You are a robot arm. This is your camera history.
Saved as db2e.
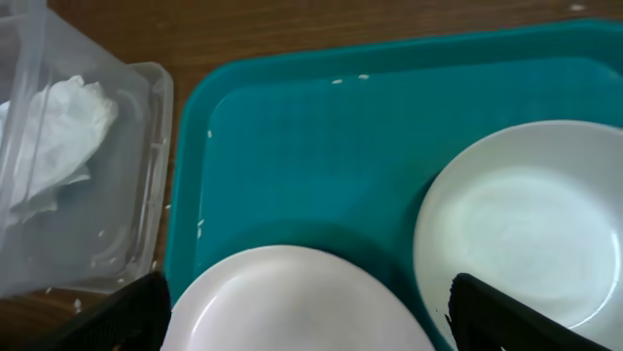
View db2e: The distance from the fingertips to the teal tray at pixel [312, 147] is 0.138 metres.
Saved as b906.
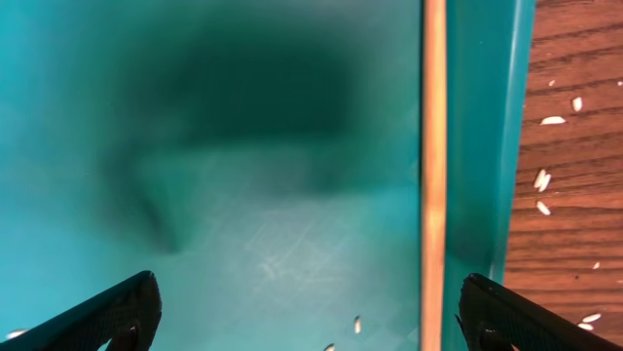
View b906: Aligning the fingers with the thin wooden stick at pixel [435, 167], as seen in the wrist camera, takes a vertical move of 0.032 metres up.
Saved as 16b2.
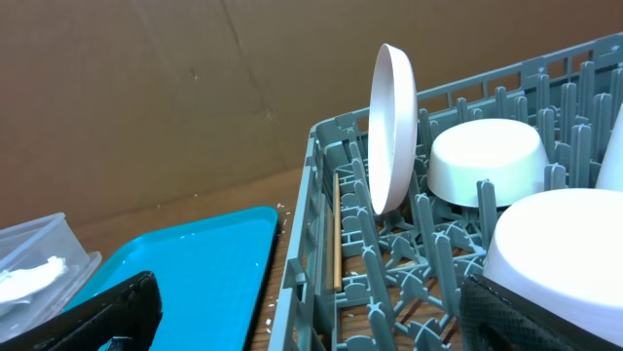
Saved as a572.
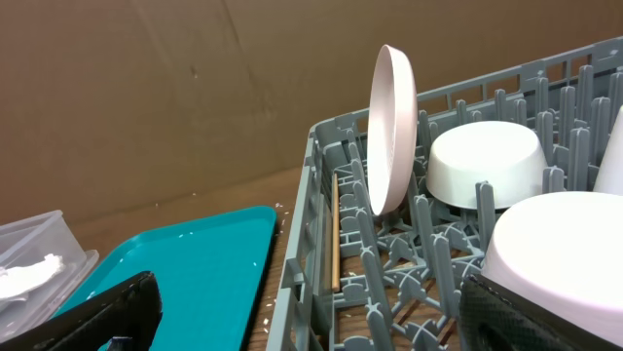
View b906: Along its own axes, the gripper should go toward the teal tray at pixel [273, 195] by 0.012 metres left and 0.022 metres up.
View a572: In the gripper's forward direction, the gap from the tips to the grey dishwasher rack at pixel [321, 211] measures 0.244 metres.
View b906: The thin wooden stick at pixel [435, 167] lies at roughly 0.098 metres from the camera.
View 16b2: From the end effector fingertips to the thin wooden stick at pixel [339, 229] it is 0.294 metres.
